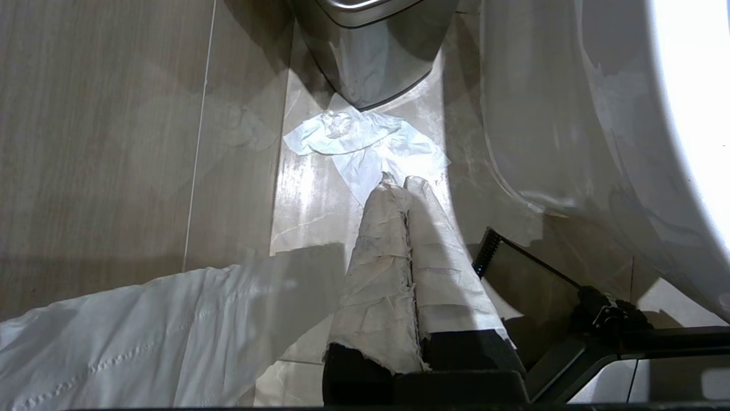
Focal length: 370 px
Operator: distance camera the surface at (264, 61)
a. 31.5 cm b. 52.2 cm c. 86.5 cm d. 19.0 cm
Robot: b.
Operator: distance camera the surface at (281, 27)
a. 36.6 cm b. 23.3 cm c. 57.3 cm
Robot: c.
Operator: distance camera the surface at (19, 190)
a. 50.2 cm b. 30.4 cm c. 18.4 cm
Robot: c.
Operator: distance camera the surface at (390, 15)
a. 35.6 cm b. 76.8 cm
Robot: a.
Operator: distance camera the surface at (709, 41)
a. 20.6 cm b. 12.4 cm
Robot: a.
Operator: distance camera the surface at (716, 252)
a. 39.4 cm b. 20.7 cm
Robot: b.
